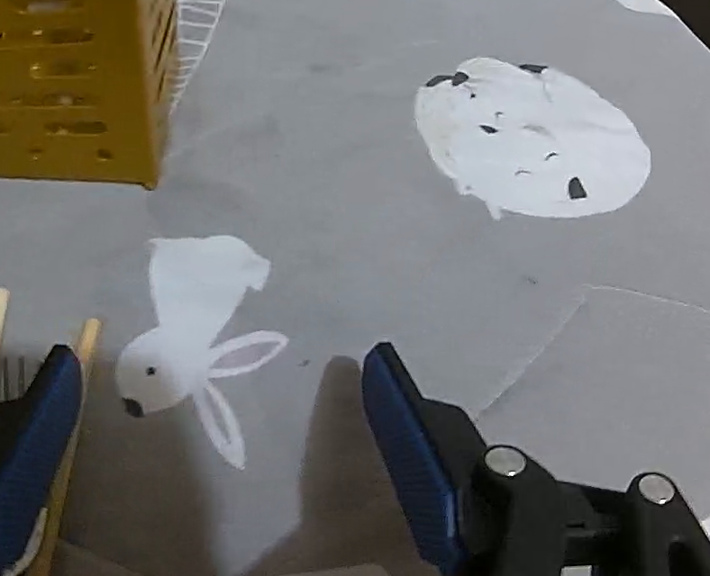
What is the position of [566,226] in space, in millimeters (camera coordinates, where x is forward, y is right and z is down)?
(184, 75, -19)

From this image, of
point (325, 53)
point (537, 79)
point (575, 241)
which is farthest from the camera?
point (537, 79)

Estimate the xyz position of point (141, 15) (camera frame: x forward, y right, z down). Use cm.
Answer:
(11.8, -5.1, -6.8)

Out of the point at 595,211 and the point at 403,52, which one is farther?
the point at 403,52

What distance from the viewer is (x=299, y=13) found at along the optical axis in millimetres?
228

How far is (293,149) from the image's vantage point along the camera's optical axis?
7.03 inches

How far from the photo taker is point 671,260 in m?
0.186

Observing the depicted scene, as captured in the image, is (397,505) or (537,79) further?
(537,79)

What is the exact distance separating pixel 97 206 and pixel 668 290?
19.4 cm

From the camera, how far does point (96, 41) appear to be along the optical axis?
0.396 ft

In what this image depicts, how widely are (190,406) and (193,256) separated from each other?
1.75 inches

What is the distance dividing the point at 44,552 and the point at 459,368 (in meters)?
0.110

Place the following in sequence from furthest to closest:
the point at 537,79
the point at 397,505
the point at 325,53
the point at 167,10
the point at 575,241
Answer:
the point at 537,79
the point at 325,53
the point at 575,241
the point at 167,10
the point at 397,505

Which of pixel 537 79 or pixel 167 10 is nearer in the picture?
pixel 167 10

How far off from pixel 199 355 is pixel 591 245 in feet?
0.438

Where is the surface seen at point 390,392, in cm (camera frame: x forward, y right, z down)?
(10.5, 0.7, 2.0)

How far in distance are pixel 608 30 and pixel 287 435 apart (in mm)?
300

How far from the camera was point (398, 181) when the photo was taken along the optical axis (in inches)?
7.06

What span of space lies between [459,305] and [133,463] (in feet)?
0.313

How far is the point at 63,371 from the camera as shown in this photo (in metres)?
0.096

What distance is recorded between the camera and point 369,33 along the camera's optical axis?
0.228 metres

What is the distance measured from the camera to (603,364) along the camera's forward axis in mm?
155

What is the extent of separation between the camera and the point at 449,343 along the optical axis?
0.149 metres
